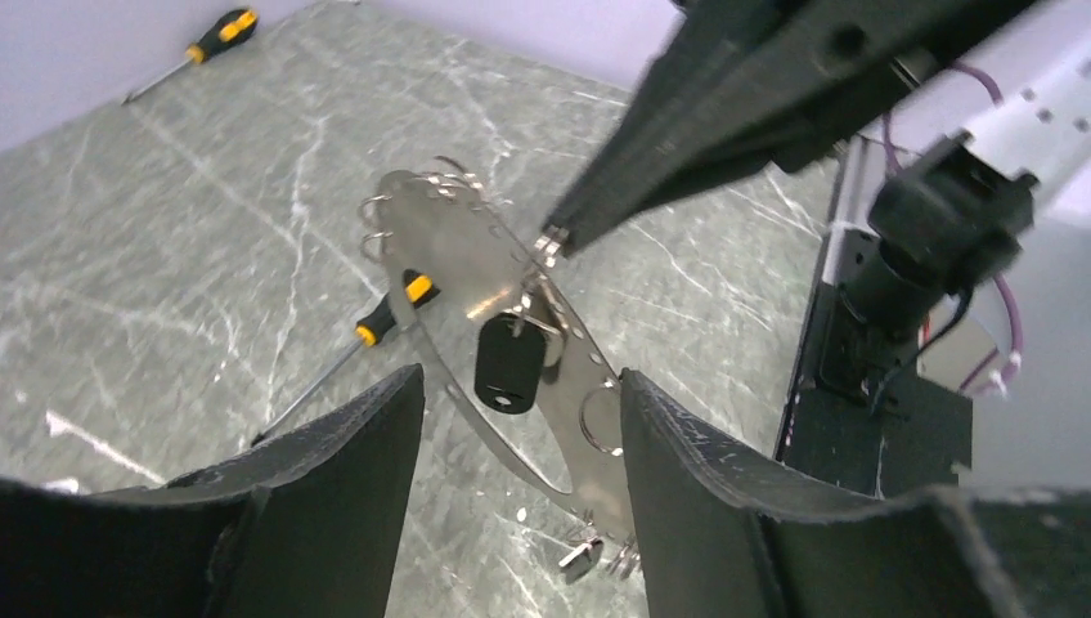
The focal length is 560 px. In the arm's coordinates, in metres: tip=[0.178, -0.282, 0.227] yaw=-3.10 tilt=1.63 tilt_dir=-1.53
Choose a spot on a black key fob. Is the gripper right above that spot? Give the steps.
Black key fob: pixel (510, 353)
Spot straight below the gripper: (507, 602)
Offset right in the picture ≈ -0.004 m
Offset up in the picture ≈ 0.023 m
Picture right, in the arm's axes = (cos(yaw), sin(yaw)) = (cos(-3.10), sin(-3.10)) = (-0.999, -0.042)
Picture up, in the arm's axes = (-sin(yaw), cos(yaw)) = (0.042, -0.999)
Move = offset right × picture right + offset up × picture up = -0.004 × (-0.999, -0.042) + 0.023 × (0.042, -0.999) = (0.005, -0.023) m
Goal = tip + move = (0.178, -0.282) + (0.005, -0.023) = (0.183, -0.305) m
Length of the move = √(0.005² + (-0.023)²) = 0.024 m
Lined up (within 0.02 m)? 0.024 ≥ 0.02, so no
